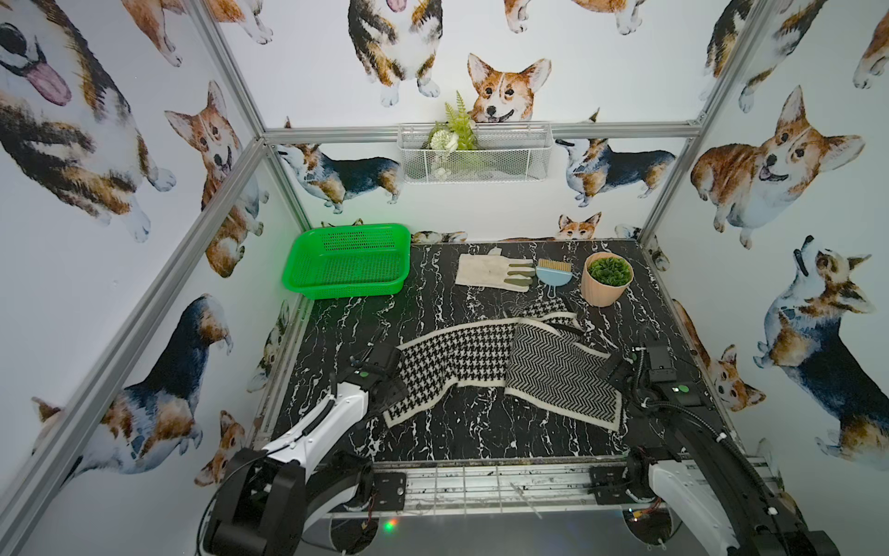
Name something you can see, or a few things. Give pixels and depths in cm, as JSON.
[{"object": "green plastic basket", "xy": [321, 262], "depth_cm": 118.5}, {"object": "artificial fern and white flowers", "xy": [455, 136], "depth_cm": 82.8}]
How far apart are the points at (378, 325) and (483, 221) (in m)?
0.508
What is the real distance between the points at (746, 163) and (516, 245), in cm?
66.4
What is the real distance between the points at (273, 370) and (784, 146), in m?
1.376
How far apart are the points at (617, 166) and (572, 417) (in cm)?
74.2
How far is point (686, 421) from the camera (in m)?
0.541
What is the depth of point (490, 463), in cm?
80.7
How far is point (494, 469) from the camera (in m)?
0.788
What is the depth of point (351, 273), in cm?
116.1
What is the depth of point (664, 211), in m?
1.159
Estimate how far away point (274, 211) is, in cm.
107.0
